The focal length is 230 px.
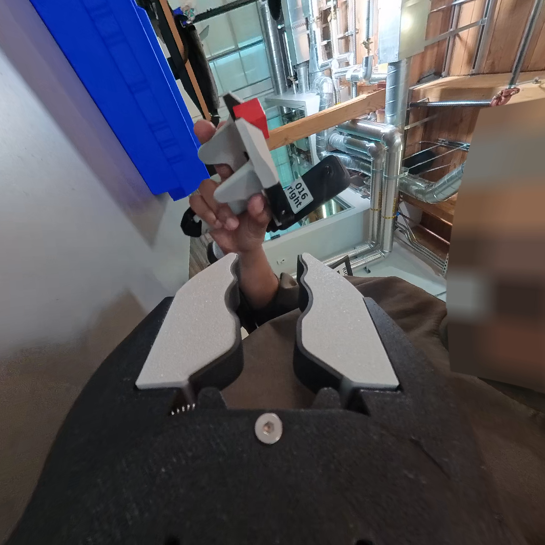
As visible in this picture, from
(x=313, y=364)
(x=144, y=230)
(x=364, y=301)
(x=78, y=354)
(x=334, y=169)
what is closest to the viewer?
(x=313, y=364)

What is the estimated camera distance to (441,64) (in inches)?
100.98

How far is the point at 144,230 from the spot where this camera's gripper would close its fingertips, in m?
0.24

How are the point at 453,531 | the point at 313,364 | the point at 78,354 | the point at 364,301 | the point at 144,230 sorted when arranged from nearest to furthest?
the point at 453,531 → the point at 313,364 → the point at 364,301 → the point at 78,354 → the point at 144,230

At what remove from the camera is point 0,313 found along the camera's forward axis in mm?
116

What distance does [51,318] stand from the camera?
0.14 metres

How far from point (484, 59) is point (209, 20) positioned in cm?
556.8

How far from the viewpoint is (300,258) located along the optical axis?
120 mm

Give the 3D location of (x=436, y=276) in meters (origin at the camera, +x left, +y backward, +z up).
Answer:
(-2.130, -2.977, -0.050)

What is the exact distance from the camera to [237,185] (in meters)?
0.20

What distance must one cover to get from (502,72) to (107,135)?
332.8 cm

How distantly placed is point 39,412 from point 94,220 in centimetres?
16.2

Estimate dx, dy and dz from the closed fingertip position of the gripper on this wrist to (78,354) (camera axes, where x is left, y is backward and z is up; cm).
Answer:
(12.4, -0.3, -6.3)

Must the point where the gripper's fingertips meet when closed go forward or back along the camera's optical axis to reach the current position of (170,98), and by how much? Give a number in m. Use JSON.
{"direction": "forward", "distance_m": 0.169}

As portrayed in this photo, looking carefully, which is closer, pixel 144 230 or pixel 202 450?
pixel 202 450

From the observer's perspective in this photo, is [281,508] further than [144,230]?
No

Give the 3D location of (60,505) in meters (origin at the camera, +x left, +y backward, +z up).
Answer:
(0.039, -0.043, -0.043)

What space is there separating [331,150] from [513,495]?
440.5 centimetres

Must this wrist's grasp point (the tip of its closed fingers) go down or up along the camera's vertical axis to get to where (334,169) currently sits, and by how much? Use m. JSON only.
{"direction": "up", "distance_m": 0.113}

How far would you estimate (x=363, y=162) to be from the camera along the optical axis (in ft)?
11.02

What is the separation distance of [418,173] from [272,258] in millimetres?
2230

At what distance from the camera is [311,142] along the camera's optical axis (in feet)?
13.87

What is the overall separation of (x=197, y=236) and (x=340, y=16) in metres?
5.31

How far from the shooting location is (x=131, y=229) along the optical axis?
0.27 meters

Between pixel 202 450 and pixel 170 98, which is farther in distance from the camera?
pixel 170 98

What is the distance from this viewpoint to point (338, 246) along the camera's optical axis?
3645 millimetres

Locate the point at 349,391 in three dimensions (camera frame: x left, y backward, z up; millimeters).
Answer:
(-21, -63, -33)
